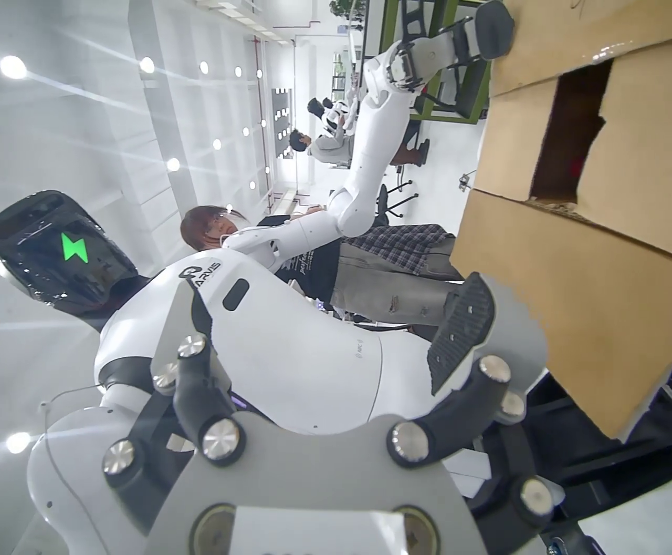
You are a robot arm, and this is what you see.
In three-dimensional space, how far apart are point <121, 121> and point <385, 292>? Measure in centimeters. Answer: Just about 455.1 centimeters.
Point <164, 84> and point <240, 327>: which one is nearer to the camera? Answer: Point <240, 327> is nearer.
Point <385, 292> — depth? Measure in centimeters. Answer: Close to 91.8 centimeters.
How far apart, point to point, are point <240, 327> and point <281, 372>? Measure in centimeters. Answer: approx 9.1 centimeters
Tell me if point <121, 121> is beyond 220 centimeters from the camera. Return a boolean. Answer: true
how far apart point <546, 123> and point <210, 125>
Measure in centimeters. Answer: ~581.8 centimeters
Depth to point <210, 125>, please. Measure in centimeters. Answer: It's roughly 478.0 centimeters from the lens.
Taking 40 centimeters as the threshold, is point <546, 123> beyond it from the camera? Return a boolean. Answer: false
